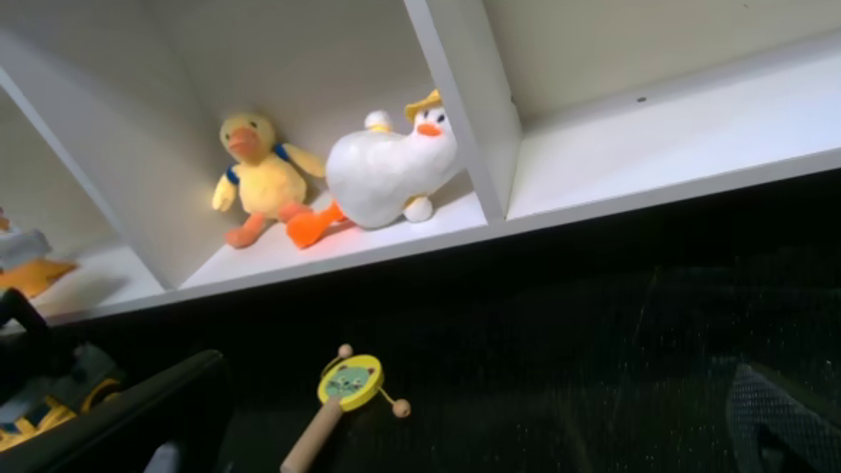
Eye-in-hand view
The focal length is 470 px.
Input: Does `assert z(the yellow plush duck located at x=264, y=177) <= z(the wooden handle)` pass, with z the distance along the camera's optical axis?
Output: No
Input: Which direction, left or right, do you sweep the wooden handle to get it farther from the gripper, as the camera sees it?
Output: Left
